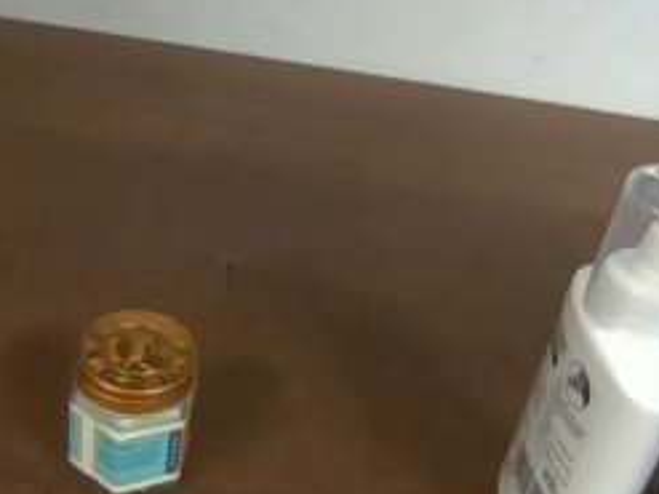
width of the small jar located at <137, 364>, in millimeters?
38 mm.
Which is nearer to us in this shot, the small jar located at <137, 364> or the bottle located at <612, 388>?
The bottle.
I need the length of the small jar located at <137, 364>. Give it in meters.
0.060 m.
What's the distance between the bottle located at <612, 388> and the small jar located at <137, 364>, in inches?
5.5 in.
